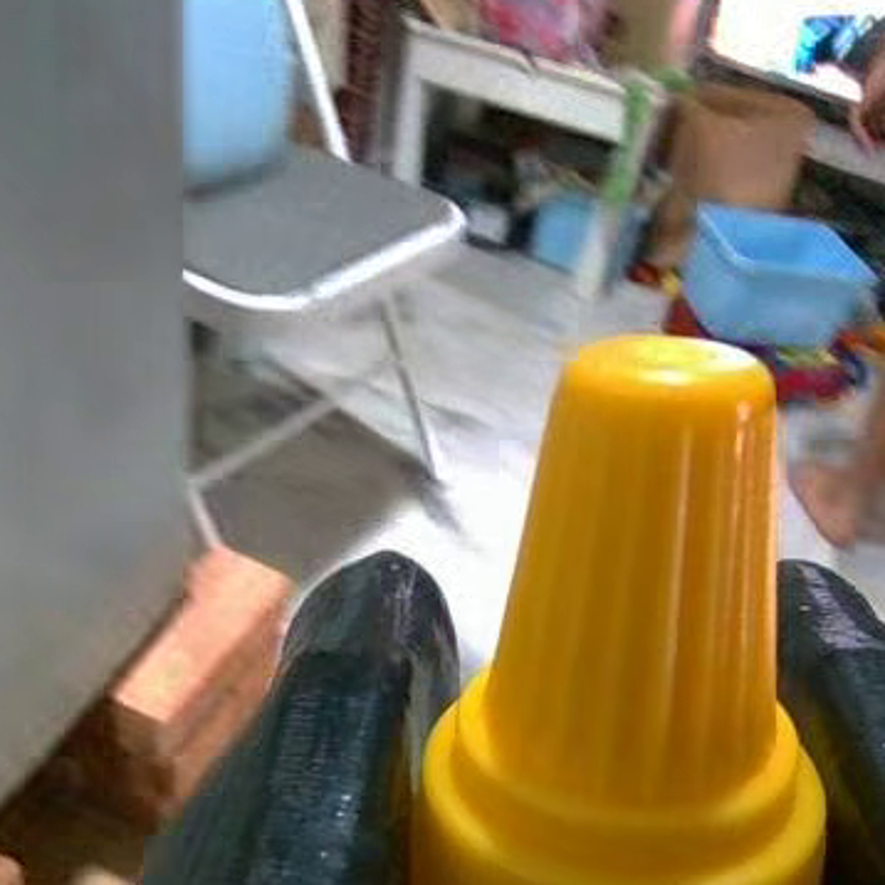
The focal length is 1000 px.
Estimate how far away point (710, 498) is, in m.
0.060
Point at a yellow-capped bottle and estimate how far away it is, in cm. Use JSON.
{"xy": [609, 782], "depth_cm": 6.1}
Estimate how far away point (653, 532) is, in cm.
6.1
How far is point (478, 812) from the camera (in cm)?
6.7
